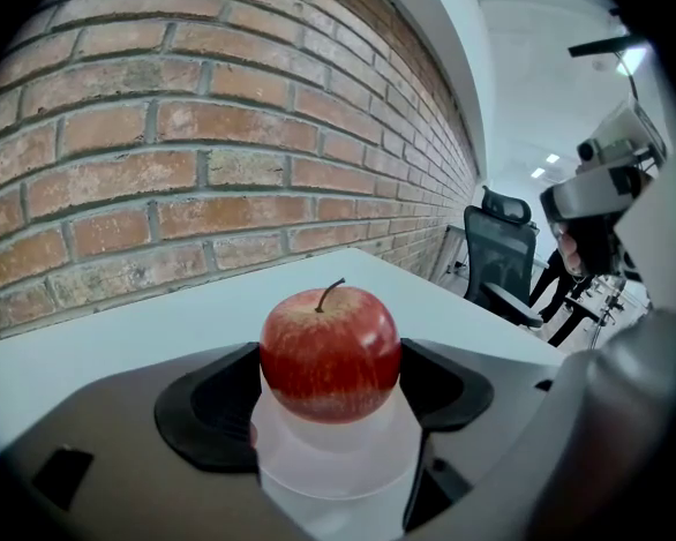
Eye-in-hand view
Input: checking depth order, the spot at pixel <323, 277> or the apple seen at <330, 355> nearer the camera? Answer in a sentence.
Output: Between the spot at pixel <323, 277> and the apple seen at <330, 355>, the one that comes first in depth is the apple seen at <330, 355>.
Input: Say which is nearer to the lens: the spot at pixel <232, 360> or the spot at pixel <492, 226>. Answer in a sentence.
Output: Out of the spot at pixel <232, 360> and the spot at pixel <492, 226>, closest to the camera is the spot at pixel <232, 360>.
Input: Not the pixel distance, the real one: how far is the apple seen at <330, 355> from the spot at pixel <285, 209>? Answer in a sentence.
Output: The actual distance between the apple seen at <330, 355> and the spot at pixel <285, 209> is close to 245 mm.
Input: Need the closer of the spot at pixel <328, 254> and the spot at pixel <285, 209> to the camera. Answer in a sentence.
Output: For the spot at pixel <328, 254> versus the spot at pixel <285, 209>, closer to the camera is the spot at pixel <285, 209>.
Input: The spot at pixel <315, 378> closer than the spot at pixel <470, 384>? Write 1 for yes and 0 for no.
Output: 0
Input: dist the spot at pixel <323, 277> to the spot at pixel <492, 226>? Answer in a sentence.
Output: Going straight from the spot at pixel <323, 277> to the spot at pixel <492, 226> covers 909 mm.
